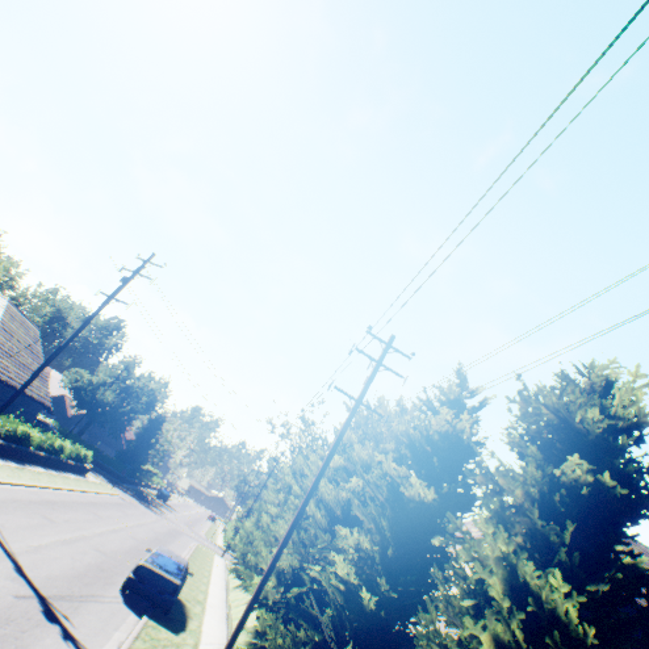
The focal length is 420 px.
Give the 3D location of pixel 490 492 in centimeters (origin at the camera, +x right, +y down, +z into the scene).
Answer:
(274, 276, 685)

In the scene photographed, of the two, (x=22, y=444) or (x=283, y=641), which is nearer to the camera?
(x=283, y=641)

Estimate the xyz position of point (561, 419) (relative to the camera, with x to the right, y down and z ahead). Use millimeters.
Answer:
(3881, 1569, 6752)

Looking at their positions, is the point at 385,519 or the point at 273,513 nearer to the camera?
the point at 385,519

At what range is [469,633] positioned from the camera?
5634mm

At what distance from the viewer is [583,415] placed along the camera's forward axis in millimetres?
6685

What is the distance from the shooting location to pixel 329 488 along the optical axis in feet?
56.8

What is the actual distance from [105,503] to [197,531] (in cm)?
2574

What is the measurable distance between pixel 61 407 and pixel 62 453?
118ft

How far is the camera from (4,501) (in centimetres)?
1742

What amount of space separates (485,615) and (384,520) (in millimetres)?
5651

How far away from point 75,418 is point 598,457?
73.7 m

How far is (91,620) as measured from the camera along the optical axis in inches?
459

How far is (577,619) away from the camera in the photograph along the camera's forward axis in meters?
4.83

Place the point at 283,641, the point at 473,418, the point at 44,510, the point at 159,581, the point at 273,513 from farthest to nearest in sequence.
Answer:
the point at 273,513 > the point at 44,510 > the point at 159,581 > the point at 473,418 > the point at 283,641

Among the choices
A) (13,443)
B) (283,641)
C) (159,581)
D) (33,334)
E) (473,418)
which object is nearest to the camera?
(283,641)

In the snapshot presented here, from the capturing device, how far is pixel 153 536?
3031 centimetres

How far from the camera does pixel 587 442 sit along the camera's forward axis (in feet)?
21.0

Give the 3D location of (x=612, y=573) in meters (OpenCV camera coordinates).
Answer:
(3.71, 3.21, 5.33)

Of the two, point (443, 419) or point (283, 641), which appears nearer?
point (283, 641)

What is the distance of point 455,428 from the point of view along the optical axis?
1165 centimetres

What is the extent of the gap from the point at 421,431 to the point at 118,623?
1044 cm

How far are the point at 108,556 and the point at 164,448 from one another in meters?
58.6
